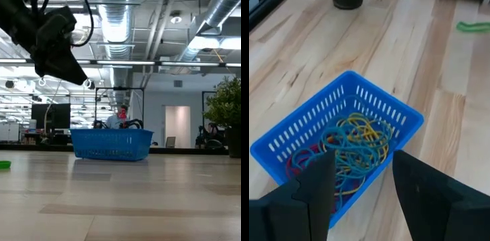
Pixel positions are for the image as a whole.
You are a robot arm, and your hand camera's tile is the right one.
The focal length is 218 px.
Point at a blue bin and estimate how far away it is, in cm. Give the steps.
Location: (283, 139)
Edges: (300, 105), (379, 175)
Size in the image = sqrt((379 - 300)^2 + (175 - 105)^2) = 106 px
Physical size ≈ 11.4 cm
Depth = focal length * physical size / size in the image = 218 * 11.4 / 106 = 23.4 cm
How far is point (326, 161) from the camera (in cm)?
9.0
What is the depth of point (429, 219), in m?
0.070
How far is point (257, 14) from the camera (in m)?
0.431
